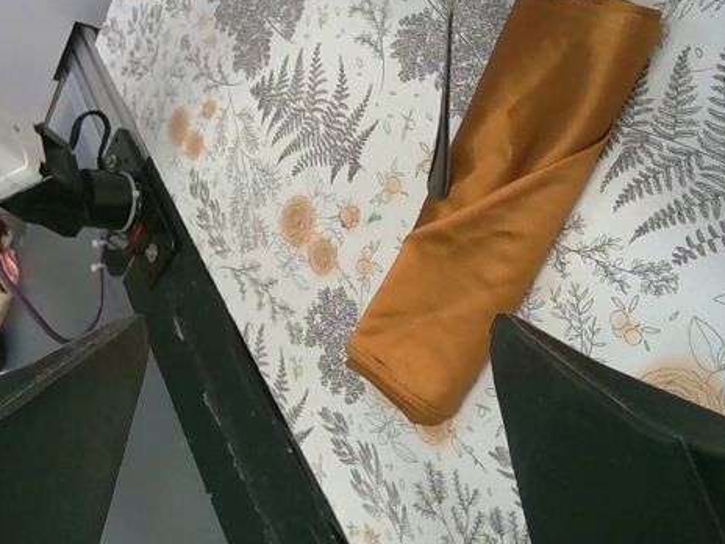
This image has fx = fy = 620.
Question: Quick one: depth of pixel 711,257 (centimeters)? No need to be exact. Don't use digits.
Answer: twenty-nine centimetres

Question: Estimate the camera's range to pixel 658,527. Measure in centimeters. No need to be exact. Don't use digits.
Answer: eight centimetres

Question: Would you say pixel 99,447 is behind pixel 286,502, depth-wise, from the camera's view?
Answer: no

Question: How far is pixel 408,189 from me, looking through this camera (centimeters)? No need to be exact. Don't use digits.
Answer: forty-one centimetres

Question: does pixel 128,488 exceed 42 centimetres in distance from the camera
Answer: yes

